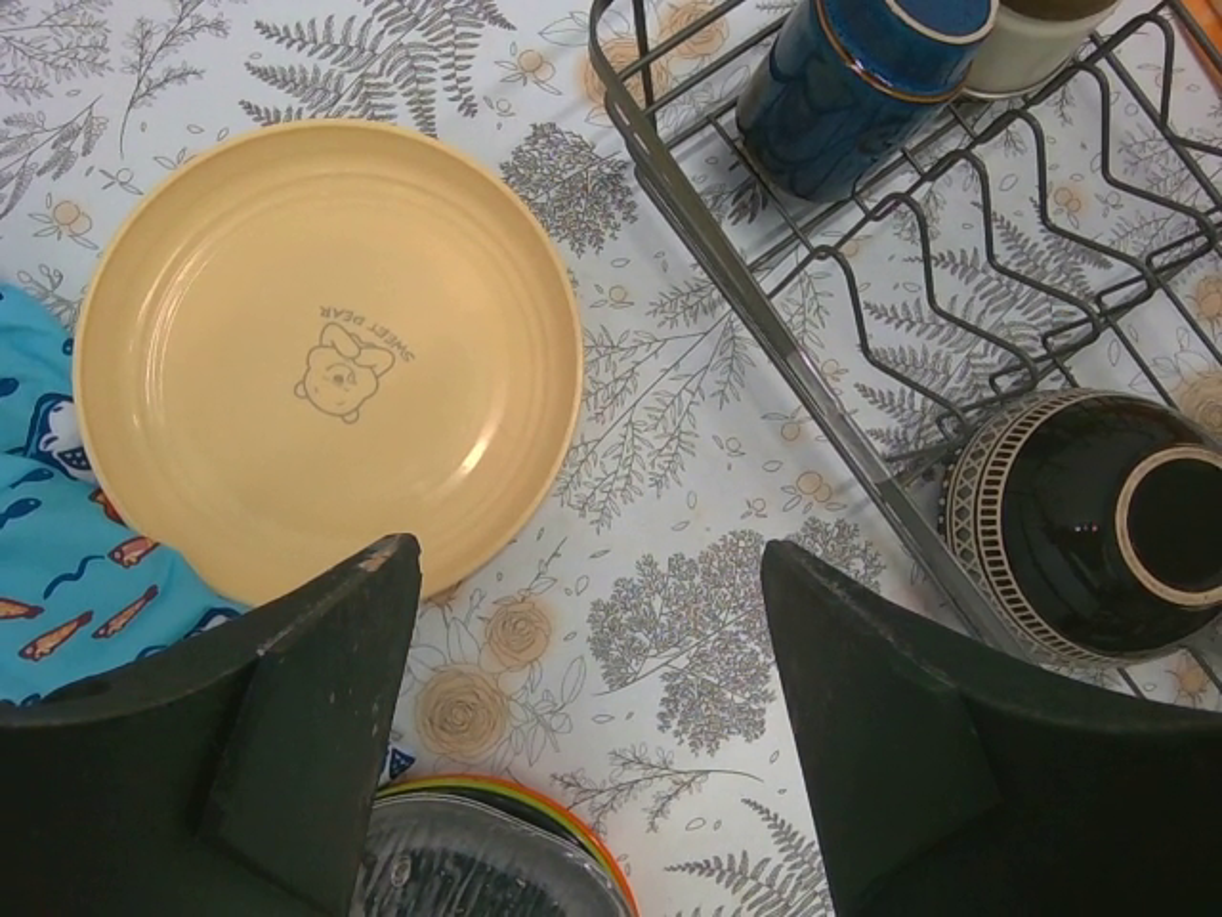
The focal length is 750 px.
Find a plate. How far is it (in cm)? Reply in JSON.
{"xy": [329, 333], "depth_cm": 31.7}
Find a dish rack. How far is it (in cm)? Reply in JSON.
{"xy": [760, 243], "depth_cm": 33.5}
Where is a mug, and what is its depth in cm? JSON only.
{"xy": [860, 71], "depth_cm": 24.5}
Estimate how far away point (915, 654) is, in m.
0.088
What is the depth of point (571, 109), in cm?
33.5
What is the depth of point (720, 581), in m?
0.323
